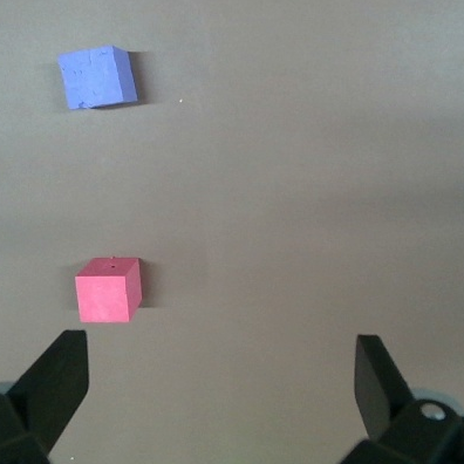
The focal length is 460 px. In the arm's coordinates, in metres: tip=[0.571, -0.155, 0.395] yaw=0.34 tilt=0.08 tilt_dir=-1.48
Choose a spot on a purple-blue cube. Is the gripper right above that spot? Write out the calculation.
Purple-blue cube: pixel (97, 74)
Where the gripper would land: (248, 184)
Gap right in the image: about -0.157 m
Gap up in the image: about 0.133 m
Image right, in the arm's axes = (cos(yaw), sin(yaw)) = (cos(0.34), sin(0.34)) = (0.943, 0.333)
Image up, in the arm's axes = (-sin(yaw), cos(yaw)) = (-0.333, 0.943)
Move = gap right * image right + gap up * image up = -0.157 * (0.943, 0.333) + 0.133 * (-0.333, 0.943) = (-0.192, 0.073) m
Goal = tip + move = (0.571, -0.155) + (-0.192, 0.073) = (0.379, -0.082) m
Distance to move = sqrt((-0.192)^2 + 0.073^2) = 0.205 m
Lined up (within 0.02 m)? 0.205 >= 0.02, so no
